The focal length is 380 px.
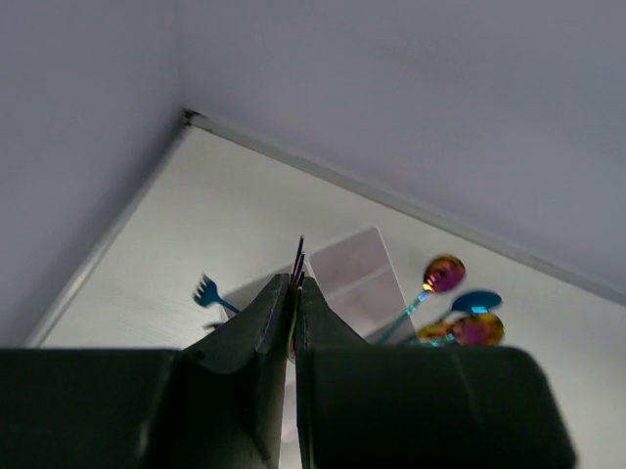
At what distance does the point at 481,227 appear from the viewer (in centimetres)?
63.2

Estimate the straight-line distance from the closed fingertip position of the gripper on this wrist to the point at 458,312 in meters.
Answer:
0.333

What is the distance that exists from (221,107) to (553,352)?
625mm

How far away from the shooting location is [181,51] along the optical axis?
0.542m

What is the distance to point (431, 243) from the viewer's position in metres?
0.603

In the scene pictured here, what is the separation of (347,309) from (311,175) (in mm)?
245

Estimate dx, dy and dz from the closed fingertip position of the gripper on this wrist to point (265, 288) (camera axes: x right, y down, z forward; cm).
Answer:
(-0.9, -0.1, -2.3)

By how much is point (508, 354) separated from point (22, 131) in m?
0.431

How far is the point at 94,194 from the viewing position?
49.1 cm

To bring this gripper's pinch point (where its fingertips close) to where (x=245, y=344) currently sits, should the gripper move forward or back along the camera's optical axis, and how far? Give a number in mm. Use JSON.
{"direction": "back", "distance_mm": 68}

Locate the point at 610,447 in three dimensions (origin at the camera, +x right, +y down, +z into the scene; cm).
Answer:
(2.3, 1.6, 2.9)

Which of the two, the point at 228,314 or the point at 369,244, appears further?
the point at 369,244

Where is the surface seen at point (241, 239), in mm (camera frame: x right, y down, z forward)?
(-95, -1, 535)

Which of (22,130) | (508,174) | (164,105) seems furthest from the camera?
(164,105)

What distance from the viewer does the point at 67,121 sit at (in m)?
0.396

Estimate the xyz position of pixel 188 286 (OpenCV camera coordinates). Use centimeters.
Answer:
(-15.4, 5.9, 48.8)

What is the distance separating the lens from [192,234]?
522 mm

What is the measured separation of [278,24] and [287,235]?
10.72 inches

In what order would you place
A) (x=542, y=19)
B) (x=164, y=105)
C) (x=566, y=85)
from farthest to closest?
(x=164, y=105)
(x=566, y=85)
(x=542, y=19)

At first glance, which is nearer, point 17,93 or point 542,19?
point 17,93

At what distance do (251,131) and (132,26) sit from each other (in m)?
0.229

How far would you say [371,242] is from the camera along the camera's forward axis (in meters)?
0.435

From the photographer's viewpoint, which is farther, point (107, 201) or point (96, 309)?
point (107, 201)

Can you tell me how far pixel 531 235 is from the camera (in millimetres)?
616

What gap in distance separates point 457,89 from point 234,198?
331mm

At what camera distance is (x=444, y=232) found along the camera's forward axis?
62.1 centimetres

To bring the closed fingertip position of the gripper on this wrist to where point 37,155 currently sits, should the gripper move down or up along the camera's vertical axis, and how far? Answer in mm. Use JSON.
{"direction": "up", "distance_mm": 100}
